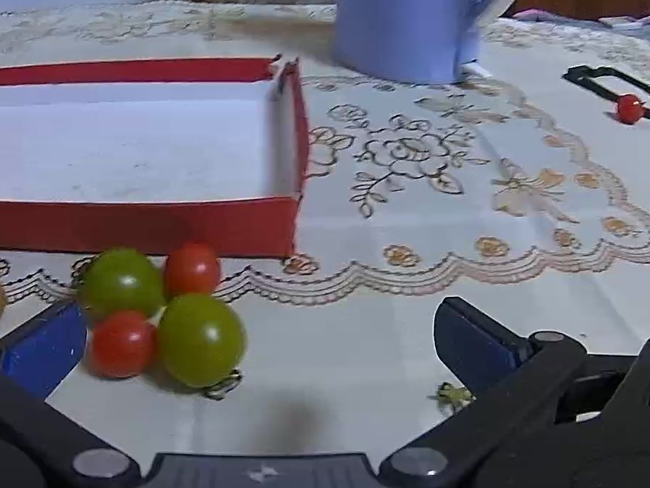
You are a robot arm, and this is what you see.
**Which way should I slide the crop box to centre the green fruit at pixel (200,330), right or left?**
Left

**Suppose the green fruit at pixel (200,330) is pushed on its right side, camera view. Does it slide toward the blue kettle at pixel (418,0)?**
No

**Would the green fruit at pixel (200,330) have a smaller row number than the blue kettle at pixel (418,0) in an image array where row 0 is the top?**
No

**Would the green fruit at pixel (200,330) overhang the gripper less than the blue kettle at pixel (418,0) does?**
Yes

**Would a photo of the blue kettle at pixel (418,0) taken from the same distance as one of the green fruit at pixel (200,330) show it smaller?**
No

